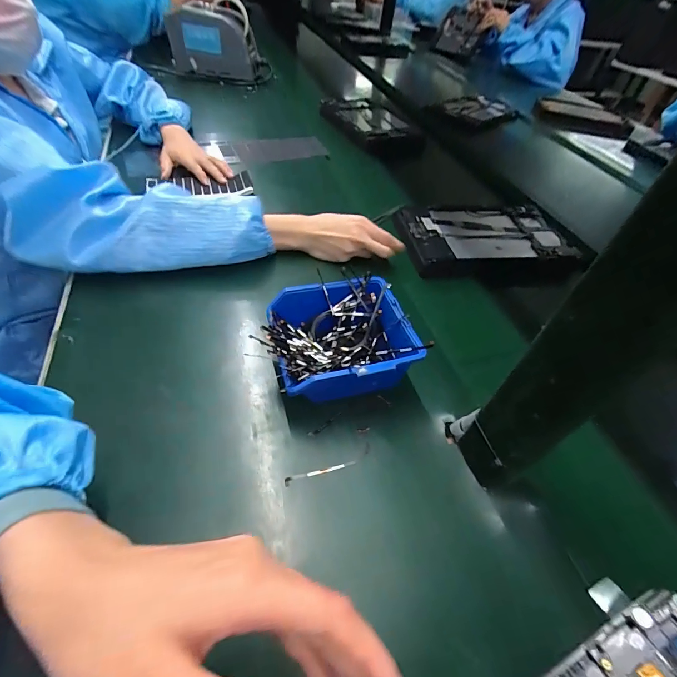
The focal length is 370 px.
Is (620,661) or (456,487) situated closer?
(620,661)

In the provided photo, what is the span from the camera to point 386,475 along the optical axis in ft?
1.01

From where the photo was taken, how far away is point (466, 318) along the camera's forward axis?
509mm

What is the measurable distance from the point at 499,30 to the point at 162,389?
179.8 cm

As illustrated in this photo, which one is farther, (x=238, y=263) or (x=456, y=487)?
(x=238, y=263)

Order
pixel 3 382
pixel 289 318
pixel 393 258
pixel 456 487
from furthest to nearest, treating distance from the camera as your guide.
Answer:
pixel 393 258
pixel 289 318
pixel 456 487
pixel 3 382

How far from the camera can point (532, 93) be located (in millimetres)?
1344

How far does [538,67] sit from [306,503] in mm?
1628

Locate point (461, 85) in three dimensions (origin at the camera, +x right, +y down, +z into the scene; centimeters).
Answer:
(51.9, -107.3, 155.7)

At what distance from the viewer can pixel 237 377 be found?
1.176 feet

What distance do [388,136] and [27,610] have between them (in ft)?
2.79

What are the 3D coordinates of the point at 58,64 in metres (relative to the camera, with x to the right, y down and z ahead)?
(-0.465, -0.456, 0.611)

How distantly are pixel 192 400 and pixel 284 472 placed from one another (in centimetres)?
11.3

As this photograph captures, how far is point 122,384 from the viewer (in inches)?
14.01

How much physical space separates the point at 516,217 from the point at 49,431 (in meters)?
0.65

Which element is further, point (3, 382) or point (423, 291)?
point (423, 291)

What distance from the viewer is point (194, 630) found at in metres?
0.13

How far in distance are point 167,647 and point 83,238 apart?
41.5cm

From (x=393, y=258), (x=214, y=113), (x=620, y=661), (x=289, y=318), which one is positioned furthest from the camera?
(x=214, y=113)

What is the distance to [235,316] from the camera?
42.1 centimetres

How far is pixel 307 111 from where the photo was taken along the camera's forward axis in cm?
91.4

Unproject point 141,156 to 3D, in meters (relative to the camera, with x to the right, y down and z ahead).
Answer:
(-0.367, -0.339, 0.685)

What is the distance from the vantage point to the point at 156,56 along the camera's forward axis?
116.3cm
